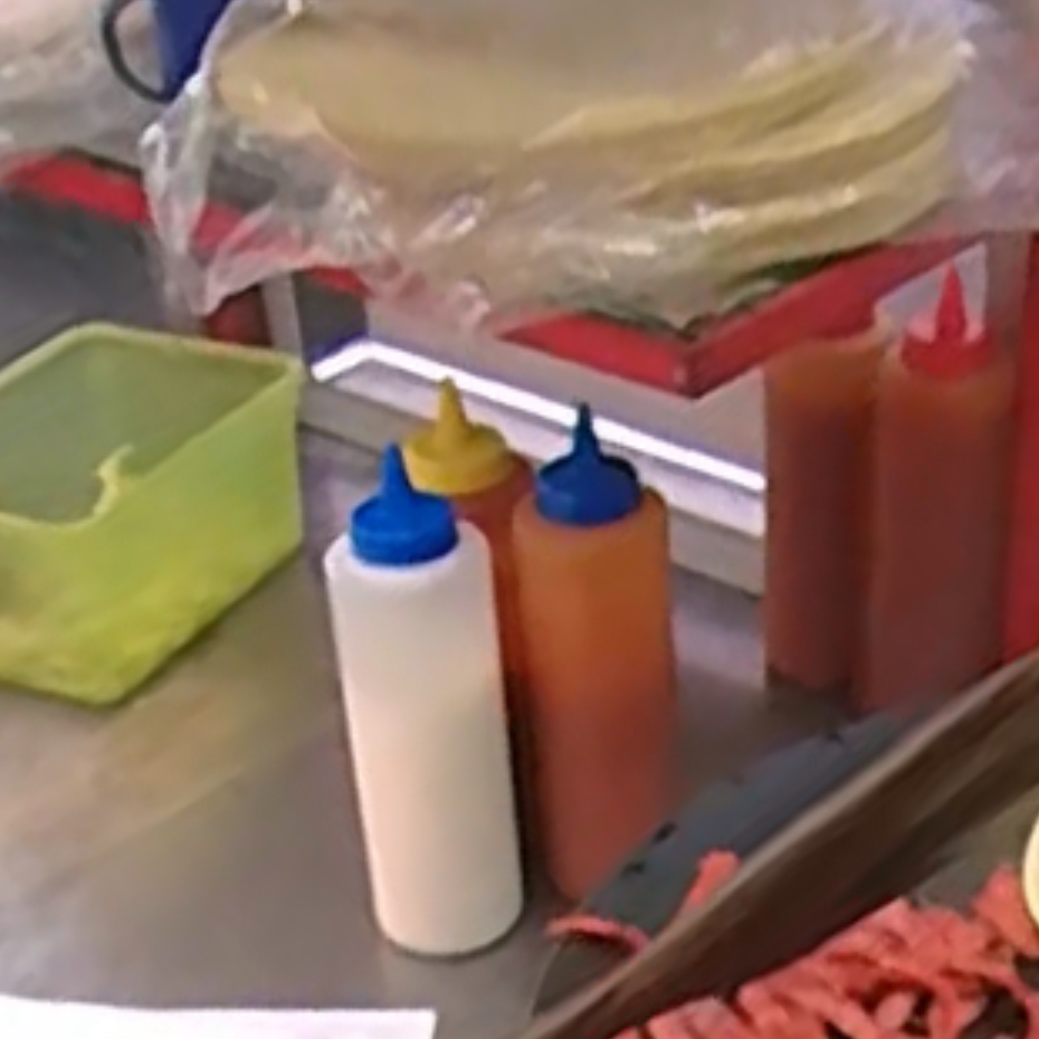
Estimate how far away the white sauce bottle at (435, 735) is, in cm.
78.5
